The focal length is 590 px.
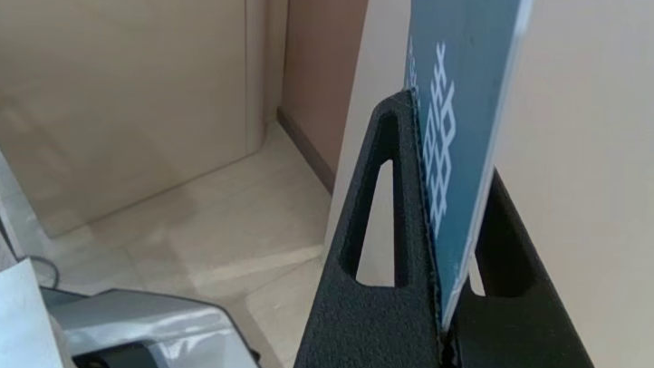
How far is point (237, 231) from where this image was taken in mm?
1010

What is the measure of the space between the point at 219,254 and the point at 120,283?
0.518 feet

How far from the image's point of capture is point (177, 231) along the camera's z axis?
1.01 metres

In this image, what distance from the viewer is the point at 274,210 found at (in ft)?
3.39

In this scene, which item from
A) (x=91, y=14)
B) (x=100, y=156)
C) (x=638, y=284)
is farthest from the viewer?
(x=100, y=156)

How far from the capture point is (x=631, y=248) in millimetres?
432

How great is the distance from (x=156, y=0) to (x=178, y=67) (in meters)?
0.12

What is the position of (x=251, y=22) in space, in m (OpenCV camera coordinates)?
(-0.117, -0.252, 0.903)

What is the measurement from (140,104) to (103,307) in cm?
33.5

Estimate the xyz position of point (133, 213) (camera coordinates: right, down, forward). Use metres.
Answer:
(-0.331, 0.049, 1.035)

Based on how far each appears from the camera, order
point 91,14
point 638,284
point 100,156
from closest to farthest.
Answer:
1. point 638,284
2. point 91,14
3. point 100,156

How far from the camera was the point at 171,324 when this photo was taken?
2.215 ft

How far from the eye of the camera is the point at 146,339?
673 millimetres

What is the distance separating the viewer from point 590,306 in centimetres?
50.5

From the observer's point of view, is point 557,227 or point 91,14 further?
point 91,14

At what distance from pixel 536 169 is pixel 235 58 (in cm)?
58.9

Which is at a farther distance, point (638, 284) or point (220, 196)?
point (220, 196)

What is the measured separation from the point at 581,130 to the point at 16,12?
64.0 cm

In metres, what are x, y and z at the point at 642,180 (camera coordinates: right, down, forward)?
(0.219, -0.002, 0.394)

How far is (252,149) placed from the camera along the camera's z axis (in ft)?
3.59

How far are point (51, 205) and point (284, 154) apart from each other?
1.296 feet

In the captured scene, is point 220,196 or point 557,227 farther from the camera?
point 220,196

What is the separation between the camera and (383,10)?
0.55 m
